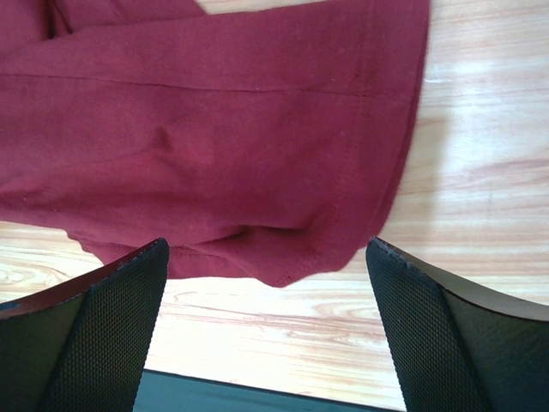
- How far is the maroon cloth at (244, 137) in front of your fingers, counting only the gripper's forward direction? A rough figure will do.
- I'd say 2 inches.
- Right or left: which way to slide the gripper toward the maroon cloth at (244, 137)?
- Left!
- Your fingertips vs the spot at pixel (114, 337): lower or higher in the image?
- The fingertips are higher in the image.
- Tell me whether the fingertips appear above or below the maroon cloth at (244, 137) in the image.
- In the image, the fingertips are below the maroon cloth at (244, 137).
